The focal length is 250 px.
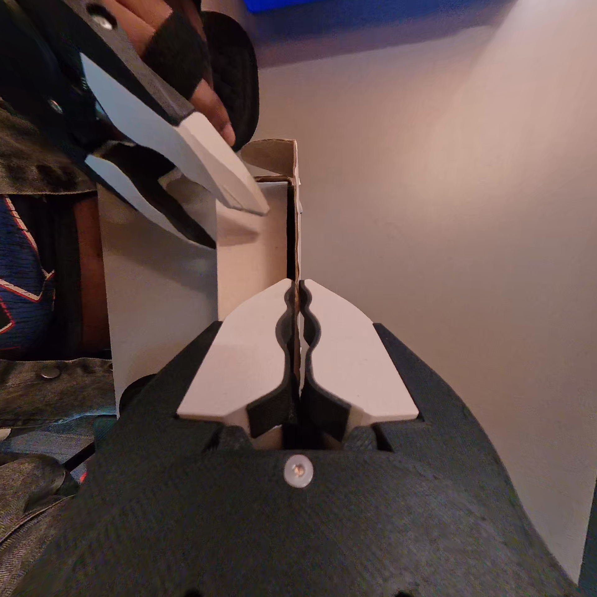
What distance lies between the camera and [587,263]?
0.245 metres

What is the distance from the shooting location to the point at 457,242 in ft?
0.840

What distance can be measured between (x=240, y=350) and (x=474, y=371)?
28.9 cm

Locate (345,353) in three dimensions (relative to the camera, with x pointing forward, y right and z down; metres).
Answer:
(0.083, 0.016, 0.018)

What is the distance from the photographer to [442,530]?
43 mm

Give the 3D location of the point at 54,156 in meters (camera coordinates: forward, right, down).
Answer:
(0.289, -0.282, -0.164)

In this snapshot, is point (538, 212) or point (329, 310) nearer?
point (329, 310)

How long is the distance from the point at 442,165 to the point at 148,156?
25.8cm

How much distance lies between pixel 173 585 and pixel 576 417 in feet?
1.302

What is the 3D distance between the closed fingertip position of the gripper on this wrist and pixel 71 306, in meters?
0.328

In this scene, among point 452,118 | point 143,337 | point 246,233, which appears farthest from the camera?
point 143,337

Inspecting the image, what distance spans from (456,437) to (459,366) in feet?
0.842

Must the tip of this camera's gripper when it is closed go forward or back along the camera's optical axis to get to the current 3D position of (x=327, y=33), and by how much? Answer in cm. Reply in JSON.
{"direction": "forward", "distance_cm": 9.9}

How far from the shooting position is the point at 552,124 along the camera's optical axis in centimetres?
23.3

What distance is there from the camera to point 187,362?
3.08 inches

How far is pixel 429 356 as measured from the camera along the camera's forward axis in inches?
10.81

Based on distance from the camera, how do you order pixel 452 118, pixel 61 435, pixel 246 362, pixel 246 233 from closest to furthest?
pixel 246 362
pixel 246 233
pixel 452 118
pixel 61 435

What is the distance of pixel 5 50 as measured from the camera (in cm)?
10.5

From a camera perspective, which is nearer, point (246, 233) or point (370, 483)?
point (370, 483)

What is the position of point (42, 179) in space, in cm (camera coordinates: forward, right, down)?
(27.0, -27.6, -12.8)

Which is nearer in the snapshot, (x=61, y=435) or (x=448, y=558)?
(x=448, y=558)

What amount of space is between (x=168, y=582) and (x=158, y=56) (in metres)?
0.173

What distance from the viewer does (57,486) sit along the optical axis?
23.3 cm

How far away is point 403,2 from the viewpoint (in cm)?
23.3

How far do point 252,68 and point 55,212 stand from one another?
10.73 inches

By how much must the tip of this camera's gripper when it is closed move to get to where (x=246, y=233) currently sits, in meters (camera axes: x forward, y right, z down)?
(0.029, -0.036, -0.037)

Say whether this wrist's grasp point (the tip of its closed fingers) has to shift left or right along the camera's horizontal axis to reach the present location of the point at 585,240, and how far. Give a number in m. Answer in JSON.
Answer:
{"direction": "right", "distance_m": 0.278}
